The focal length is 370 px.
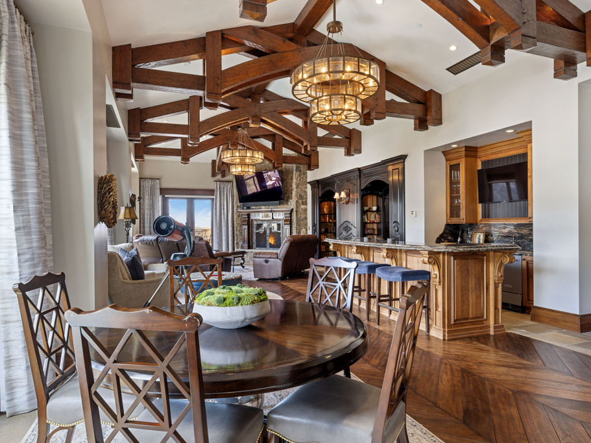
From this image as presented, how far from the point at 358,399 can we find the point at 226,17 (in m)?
4.23

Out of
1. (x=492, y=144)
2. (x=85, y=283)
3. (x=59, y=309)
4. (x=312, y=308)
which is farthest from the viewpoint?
(x=492, y=144)

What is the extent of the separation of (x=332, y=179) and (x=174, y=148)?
417cm

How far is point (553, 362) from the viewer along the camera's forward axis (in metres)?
3.18

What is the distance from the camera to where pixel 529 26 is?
3257 millimetres

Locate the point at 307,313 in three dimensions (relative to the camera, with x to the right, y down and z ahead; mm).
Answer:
(65, 515, 2052)

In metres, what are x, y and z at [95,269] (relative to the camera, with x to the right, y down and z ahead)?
(-1.55, 0.37, 2.82)

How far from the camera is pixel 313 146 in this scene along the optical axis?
24.0ft

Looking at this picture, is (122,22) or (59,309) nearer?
(59,309)

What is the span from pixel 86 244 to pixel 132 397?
1602 millimetres

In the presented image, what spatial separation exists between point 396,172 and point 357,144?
129 cm

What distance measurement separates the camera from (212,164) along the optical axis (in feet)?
37.8

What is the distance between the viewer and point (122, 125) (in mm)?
5730

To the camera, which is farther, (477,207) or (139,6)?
(477,207)

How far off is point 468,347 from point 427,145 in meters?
3.65

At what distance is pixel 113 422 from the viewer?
1118 mm

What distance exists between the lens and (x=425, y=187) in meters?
6.29

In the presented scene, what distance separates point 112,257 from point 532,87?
5197 millimetres

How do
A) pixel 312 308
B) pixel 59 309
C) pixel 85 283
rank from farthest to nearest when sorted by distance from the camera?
pixel 85 283, pixel 312 308, pixel 59 309

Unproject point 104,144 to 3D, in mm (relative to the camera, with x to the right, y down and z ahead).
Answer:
(-1857, -745, 3551)

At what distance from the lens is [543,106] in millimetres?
4375

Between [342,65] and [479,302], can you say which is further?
[479,302]

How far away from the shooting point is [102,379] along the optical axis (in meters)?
1.08
